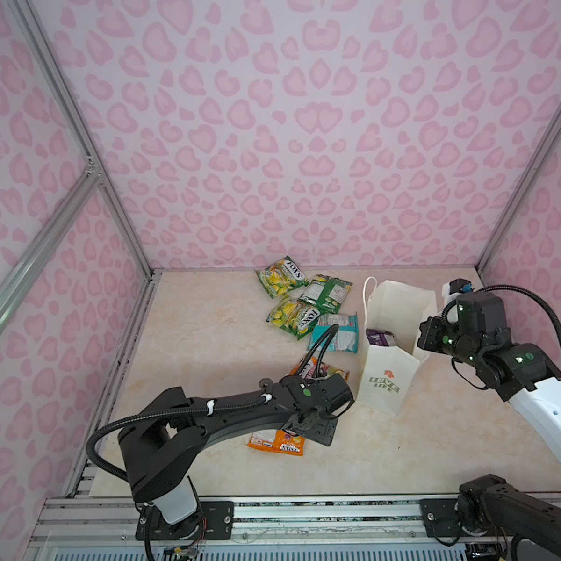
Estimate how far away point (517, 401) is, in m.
0.494
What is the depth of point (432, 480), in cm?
80.8
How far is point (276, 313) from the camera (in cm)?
106.6
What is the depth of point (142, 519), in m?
0.744
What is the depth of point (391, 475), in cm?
81.0
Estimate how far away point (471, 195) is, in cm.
105.8
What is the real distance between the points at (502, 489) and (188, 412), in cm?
57.4
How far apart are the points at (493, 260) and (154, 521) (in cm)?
125.0
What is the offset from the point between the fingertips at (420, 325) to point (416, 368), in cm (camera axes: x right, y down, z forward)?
-2.9, 8.4, -5.5
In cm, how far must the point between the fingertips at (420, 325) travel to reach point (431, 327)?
10.9
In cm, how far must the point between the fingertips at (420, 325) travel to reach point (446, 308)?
13.8
